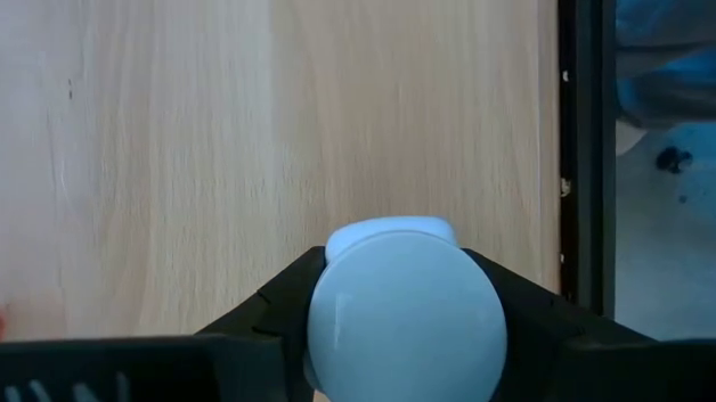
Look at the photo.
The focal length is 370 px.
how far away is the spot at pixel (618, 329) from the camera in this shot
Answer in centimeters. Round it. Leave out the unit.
6

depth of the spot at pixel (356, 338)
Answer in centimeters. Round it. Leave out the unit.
7

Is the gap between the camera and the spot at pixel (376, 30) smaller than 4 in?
No.

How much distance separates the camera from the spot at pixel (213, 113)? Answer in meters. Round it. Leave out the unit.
0.16

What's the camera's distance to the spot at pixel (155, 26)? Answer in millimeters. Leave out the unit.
165

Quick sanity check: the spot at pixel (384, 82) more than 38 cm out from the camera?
No.

